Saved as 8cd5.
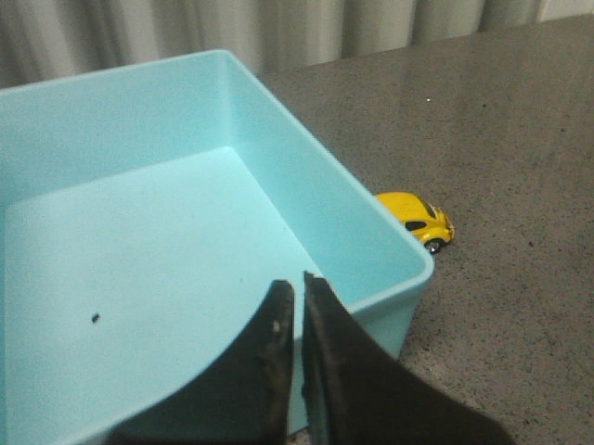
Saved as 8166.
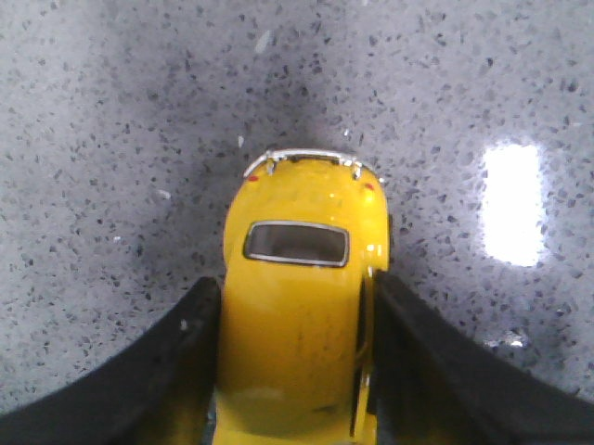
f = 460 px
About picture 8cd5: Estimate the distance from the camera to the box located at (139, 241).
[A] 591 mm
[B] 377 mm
[B] 377 mm
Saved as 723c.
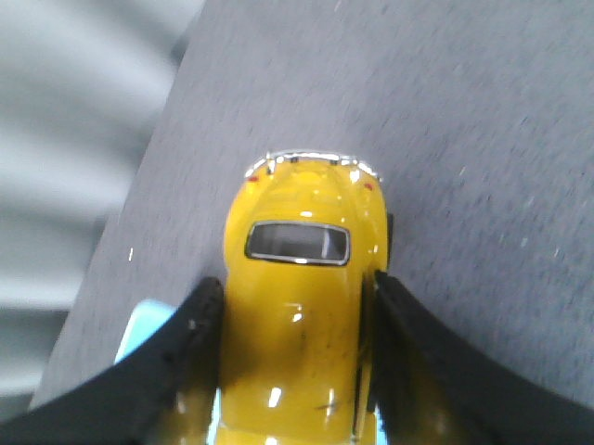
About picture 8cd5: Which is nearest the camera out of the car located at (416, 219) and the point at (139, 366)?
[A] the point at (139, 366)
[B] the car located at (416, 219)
[A] the point at (139, 366)
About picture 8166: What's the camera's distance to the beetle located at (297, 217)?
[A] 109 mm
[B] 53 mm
[A] 109 mm
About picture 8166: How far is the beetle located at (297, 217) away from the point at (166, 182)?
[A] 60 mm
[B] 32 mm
[A] 60 mm
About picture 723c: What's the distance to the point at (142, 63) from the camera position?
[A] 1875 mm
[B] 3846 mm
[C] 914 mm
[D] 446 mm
[D] 446 mm
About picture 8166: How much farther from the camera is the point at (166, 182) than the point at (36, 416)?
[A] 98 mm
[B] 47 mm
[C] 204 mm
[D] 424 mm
[A] 98 mm
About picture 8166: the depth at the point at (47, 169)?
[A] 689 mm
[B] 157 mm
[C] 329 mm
[B] 157 mm
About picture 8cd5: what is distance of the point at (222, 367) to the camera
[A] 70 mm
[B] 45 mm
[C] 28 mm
[A] 70 mm
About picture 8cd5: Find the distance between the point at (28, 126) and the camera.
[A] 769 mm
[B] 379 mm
[B] 379 mm
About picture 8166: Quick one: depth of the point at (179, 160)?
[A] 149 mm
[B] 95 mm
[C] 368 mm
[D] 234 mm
[A] 149 mm
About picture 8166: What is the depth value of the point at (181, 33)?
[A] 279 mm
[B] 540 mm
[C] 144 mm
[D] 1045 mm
[C] 144 mm
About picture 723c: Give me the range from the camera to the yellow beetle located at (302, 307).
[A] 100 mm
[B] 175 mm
[A] 100 mm
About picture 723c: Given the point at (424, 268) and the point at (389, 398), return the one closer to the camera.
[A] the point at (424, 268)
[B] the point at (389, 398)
[B] the point at (389, 398)
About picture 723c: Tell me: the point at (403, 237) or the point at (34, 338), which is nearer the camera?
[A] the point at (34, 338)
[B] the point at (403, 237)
[B] the point at (403, 237)
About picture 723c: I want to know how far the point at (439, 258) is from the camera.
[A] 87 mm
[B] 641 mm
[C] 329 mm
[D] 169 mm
[C] 329 mm
